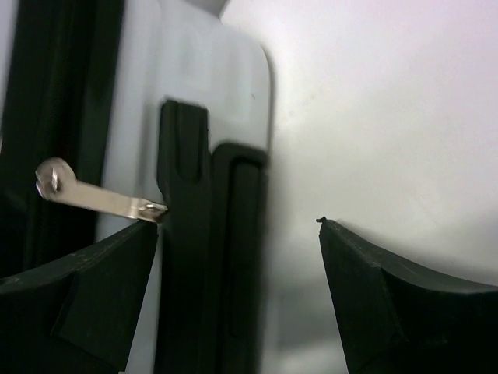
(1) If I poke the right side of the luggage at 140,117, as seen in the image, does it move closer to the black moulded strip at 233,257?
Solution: no
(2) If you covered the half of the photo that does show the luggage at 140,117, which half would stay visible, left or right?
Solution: right
